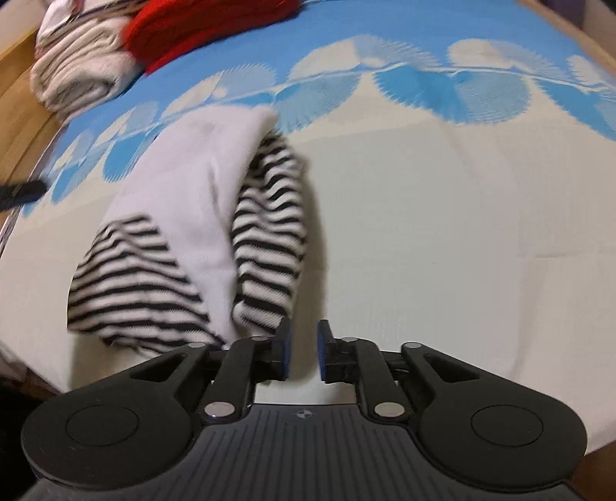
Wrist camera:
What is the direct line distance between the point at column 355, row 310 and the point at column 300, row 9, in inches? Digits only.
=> 38.2
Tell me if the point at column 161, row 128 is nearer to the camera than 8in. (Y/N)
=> N
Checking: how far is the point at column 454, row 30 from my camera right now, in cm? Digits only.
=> 42.9
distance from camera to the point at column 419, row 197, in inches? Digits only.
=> 10.8
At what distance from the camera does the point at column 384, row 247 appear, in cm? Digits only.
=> 26.1
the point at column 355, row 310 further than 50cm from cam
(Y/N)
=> N
